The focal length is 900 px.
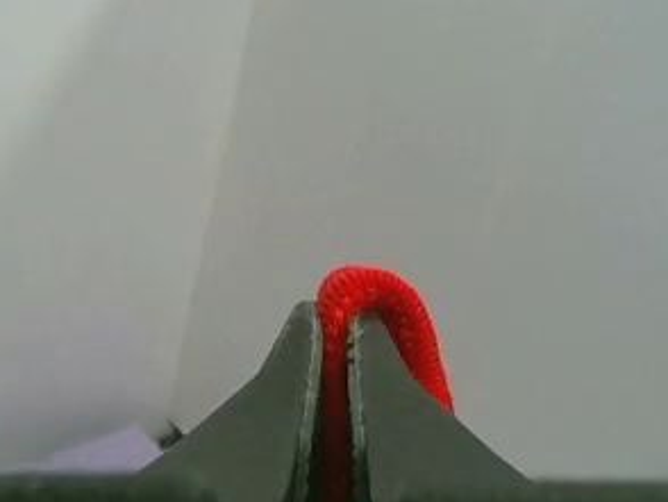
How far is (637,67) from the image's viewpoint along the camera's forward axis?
25.06 inches

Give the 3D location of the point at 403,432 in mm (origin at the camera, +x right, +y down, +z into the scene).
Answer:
(7, 18, 92)

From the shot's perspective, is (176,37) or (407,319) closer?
(407,319)

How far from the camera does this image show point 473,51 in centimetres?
75.6

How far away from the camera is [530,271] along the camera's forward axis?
28.53 inches

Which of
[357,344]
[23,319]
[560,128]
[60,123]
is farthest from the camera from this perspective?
[23,319]

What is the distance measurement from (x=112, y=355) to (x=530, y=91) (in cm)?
63.1

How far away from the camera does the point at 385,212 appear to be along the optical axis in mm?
858

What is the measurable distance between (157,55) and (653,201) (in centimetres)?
54.3

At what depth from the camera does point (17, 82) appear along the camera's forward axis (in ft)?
2.827

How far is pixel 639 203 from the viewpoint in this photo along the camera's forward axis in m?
0.644

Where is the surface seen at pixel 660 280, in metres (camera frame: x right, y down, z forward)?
(0.233, 0.021, 0.635)

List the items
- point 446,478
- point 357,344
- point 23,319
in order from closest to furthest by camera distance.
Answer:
1. point 446,478
2. point 357,344
3. point 23,319

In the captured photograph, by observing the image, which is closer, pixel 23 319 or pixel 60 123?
pixel 60 123

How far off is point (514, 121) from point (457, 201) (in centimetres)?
9.2

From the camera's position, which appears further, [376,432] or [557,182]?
[557,182]

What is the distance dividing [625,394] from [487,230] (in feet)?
0.586

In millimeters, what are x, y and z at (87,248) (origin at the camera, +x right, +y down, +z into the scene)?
(-275, -3, 1002)

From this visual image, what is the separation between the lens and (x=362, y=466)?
8.4 cm

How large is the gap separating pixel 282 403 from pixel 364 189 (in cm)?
78.0

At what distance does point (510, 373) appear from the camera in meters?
0.748

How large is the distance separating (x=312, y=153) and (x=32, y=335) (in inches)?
15.00

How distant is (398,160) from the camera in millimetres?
838
